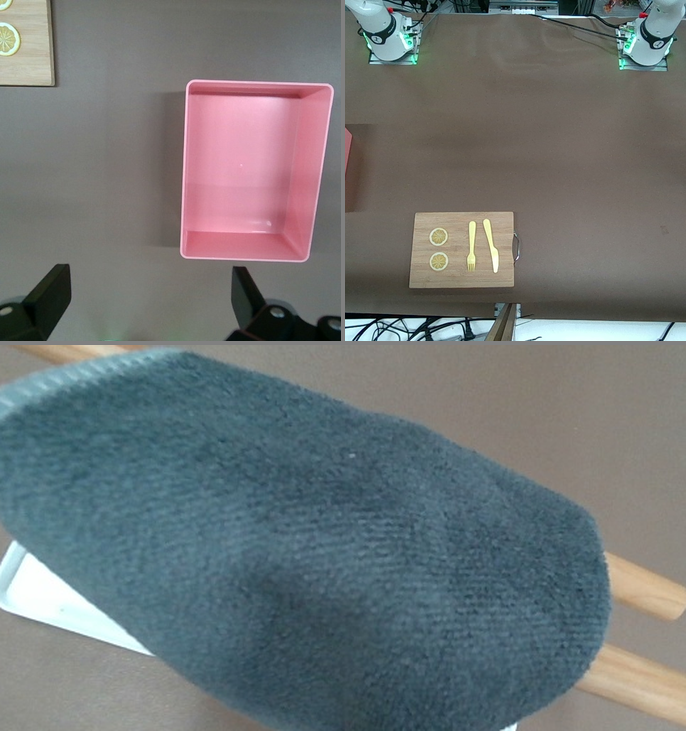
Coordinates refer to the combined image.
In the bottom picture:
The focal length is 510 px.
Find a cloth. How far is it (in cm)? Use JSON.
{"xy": [302, 570], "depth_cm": 10.7}
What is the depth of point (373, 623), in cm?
10.9
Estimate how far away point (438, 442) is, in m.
0.129
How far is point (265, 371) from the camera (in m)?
0.256
